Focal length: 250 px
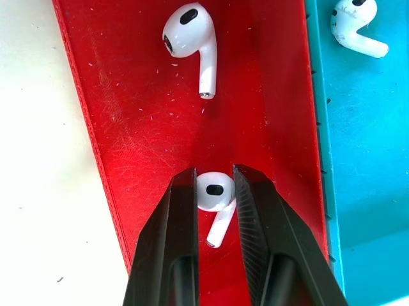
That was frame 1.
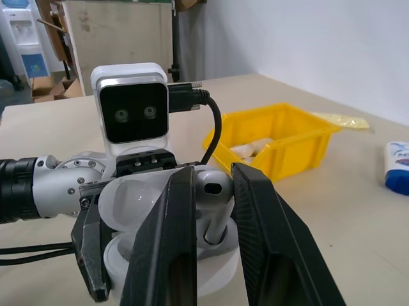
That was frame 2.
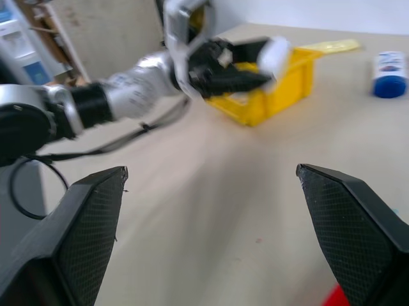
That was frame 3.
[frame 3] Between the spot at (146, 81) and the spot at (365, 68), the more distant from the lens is the spot at (365, 68).
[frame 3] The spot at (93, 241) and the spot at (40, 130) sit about twenty-five centimetres from each other.
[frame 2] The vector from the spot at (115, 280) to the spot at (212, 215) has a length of four centimetres.
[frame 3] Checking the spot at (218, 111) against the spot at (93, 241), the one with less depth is the spot at (93, 241).
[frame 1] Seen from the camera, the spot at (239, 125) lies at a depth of thirteen centimetres.
